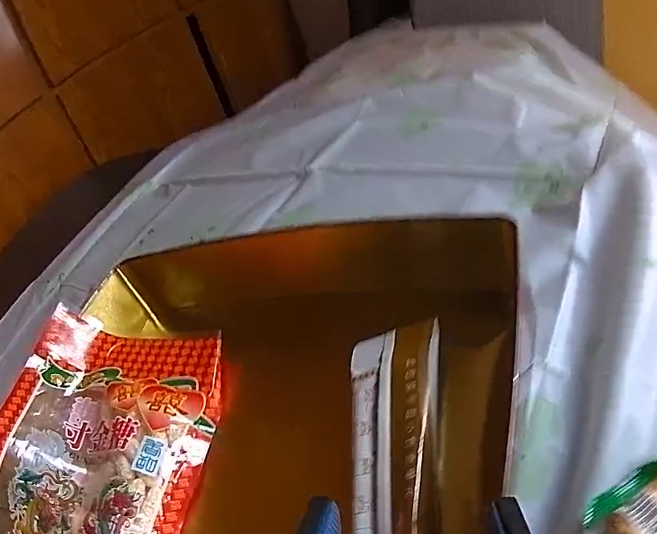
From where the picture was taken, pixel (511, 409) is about 19.5 cm away.
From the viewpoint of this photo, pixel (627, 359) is 19.1 cm away.
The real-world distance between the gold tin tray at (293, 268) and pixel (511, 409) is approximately 15.3 cm.
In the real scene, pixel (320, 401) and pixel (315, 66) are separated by 66.6 cm, point to point.
